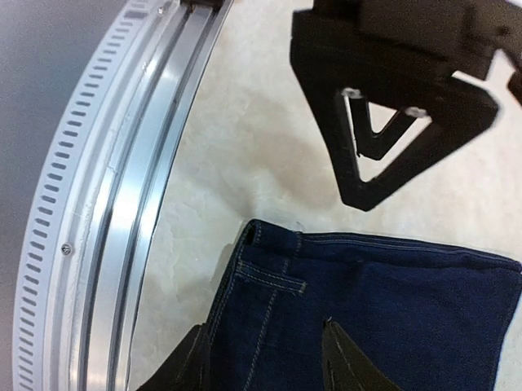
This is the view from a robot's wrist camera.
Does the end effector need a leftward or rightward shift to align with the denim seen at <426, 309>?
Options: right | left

right

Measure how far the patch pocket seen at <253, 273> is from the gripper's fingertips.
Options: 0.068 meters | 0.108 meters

0.108 meters

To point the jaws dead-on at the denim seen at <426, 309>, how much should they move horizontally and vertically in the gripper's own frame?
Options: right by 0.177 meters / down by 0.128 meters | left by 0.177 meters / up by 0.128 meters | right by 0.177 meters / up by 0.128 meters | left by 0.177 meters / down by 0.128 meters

right by 0.177 meters / down by 0.128 meters

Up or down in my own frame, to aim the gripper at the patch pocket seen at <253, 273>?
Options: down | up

down

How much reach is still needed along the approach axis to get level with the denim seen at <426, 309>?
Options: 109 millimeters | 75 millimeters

109 millimeters

